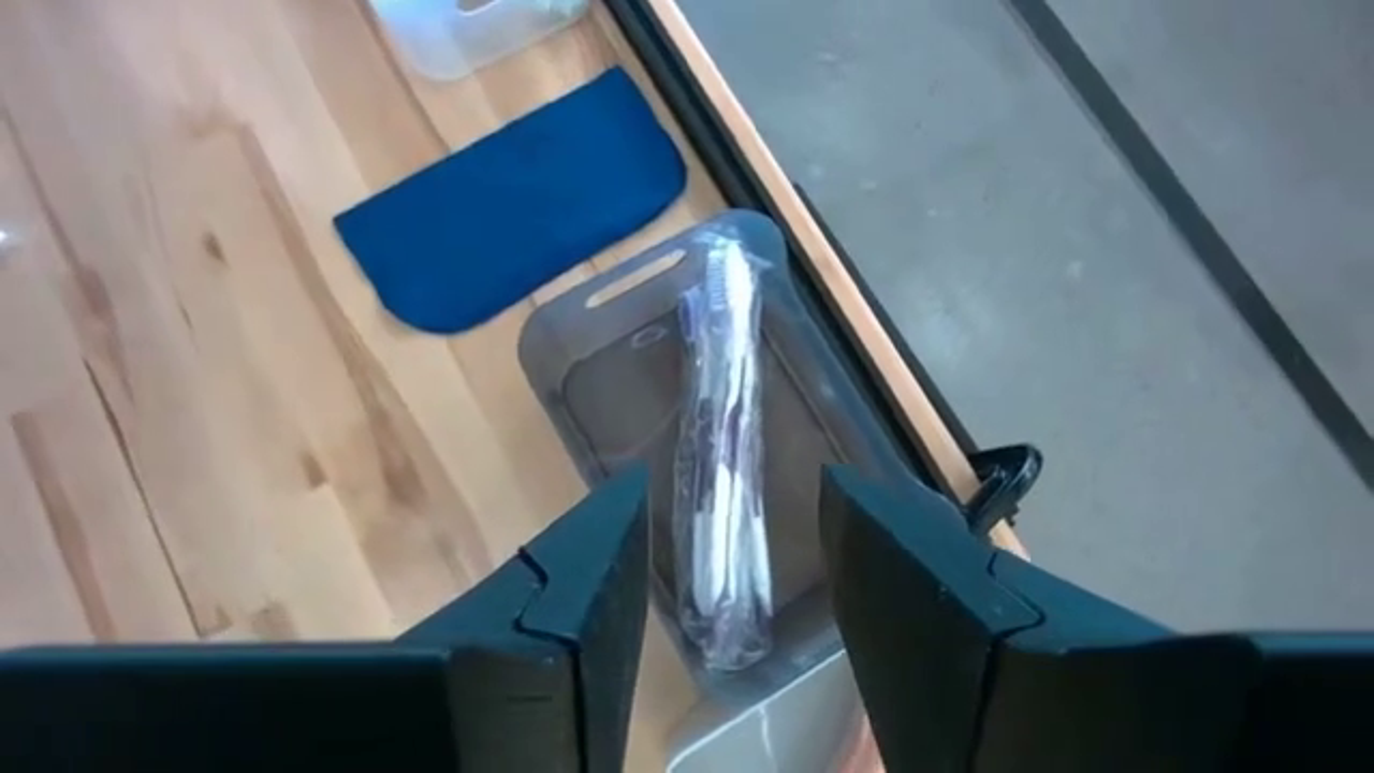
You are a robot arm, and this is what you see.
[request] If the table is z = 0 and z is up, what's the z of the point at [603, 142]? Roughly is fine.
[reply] Its height is 0 centimeters.
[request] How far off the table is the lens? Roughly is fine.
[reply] It's 39 centimeters up.
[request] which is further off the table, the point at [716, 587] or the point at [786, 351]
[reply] It's the point at [716, 587].
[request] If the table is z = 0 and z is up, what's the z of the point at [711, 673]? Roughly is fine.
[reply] It's 6 centimeters up.
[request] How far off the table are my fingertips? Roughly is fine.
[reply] The tips are 28 centimeters up.
